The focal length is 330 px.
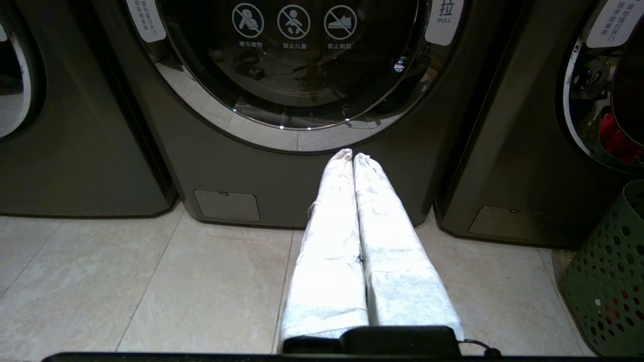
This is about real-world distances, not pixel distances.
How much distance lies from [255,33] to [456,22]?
320 millimetres

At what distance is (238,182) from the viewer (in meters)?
0.787

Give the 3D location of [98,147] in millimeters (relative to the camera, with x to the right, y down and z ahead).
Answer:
(-507, -79, 750)

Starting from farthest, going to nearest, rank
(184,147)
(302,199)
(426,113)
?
(302,199), (184,147), (426,113)

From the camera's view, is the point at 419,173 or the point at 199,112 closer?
the point at 199,112

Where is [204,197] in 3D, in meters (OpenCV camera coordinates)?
(-0.297, 0.038, 0.836)

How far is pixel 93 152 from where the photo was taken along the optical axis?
0.761m

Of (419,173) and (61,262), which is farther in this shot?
(61,262)

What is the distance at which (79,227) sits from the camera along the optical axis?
922 mm

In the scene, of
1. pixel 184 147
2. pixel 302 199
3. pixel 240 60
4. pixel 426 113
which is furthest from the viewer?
pixel 302 199

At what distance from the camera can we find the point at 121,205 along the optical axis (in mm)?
892

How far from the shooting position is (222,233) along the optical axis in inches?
35.82

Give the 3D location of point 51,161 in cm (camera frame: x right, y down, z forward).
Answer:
(-63.7, -4.7, 77.8)

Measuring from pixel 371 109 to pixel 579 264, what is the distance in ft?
1.882

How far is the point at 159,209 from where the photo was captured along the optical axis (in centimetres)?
92.5

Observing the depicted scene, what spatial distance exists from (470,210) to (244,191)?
0.553m

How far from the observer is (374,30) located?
1.774ft

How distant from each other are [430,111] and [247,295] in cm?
58.0

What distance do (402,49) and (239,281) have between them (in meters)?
0.631

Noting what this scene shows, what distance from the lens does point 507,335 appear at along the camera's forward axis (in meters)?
0.736

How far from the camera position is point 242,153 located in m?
0.718

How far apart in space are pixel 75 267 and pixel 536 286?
115.8 cm

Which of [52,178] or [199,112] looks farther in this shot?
[52,178]
